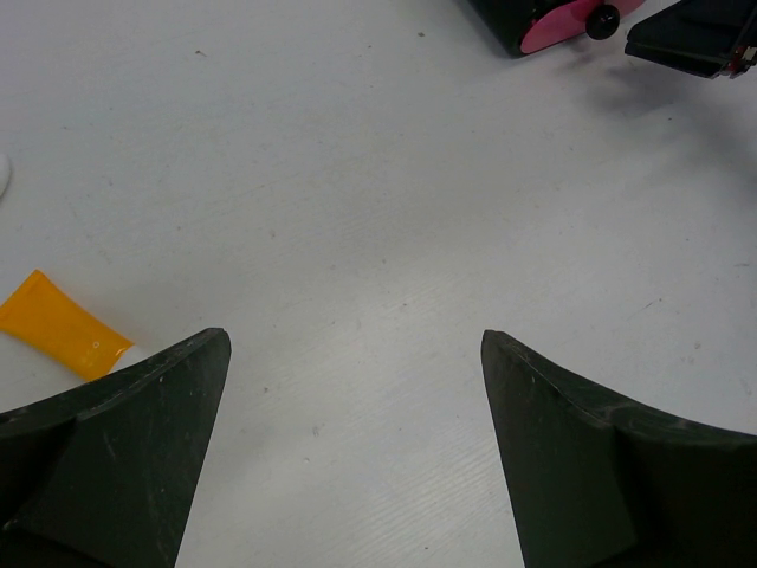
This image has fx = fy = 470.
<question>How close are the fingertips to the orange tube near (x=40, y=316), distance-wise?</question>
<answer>26.2 cm</answer>
